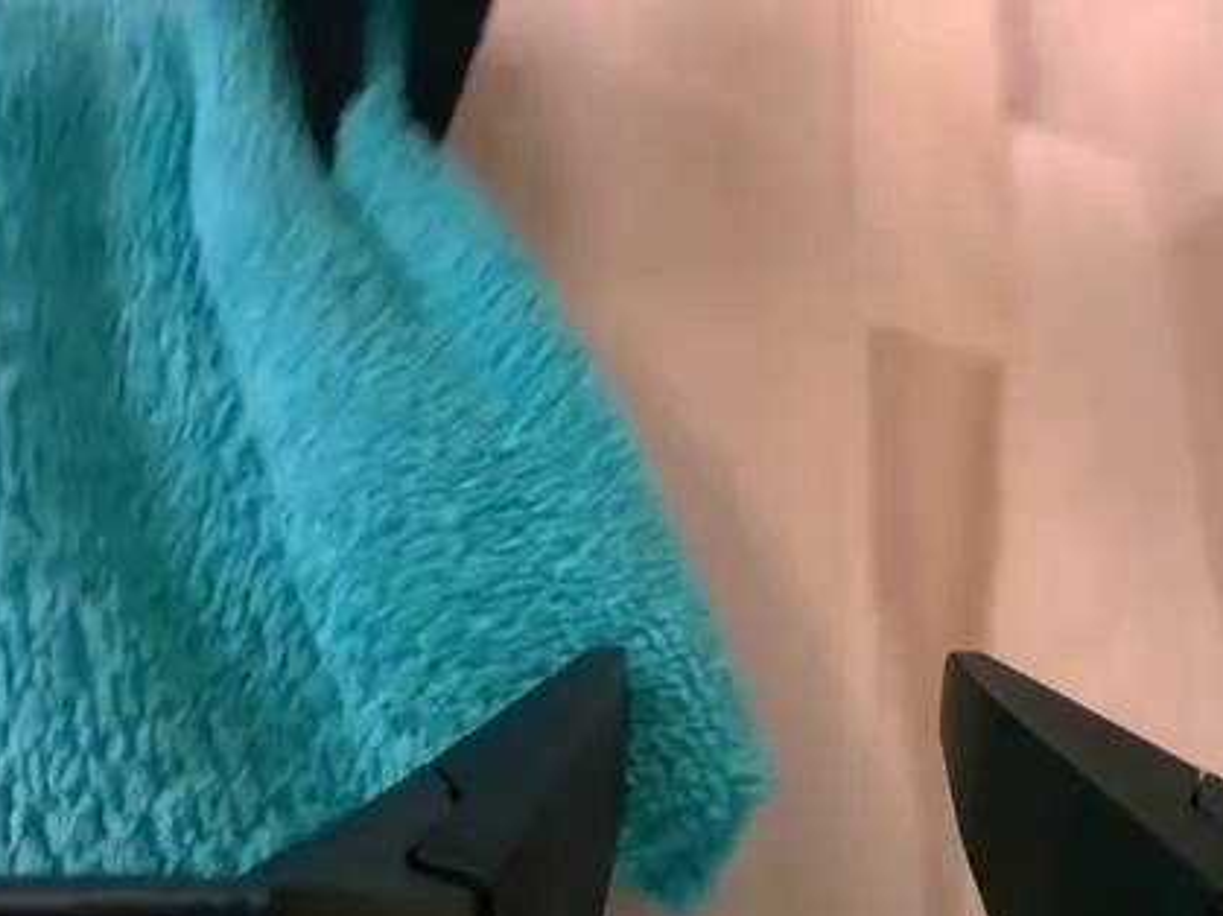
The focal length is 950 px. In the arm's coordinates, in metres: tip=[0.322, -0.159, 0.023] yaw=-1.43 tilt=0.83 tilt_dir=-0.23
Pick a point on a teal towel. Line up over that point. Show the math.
Teal towel: pixel (220, 511)
Where the gripper would land: (697, 750)
Offset right in the picture: about -0.067 m
Offset up in the picture: about 0.023 m
Picture right, in the arm's axes = (cos(yaw), sin(yaw)) = (cos(-1.43), sin(-1.43)) = (0.140, -0.990)
Picture up, in the arm's axes = (-sin(yaw), cos(yaw)) = (0.990, 0.140)
Move = offset right * picture right + offset up * picture up = -0.067 * (0.140, -0.990) + 0.023 * (0.990, 0.140) = (0.013, 0.070) m
Target = tip + move = (0.322, -0.159) + (0.013, 0.070) = (0.335, -0.089) m
Length of the move = sqrt(0.013^2 + 0.070^2) = 0.071 m
Already lined up (within 0.02 m)? 0.071 >= 0.02, so no
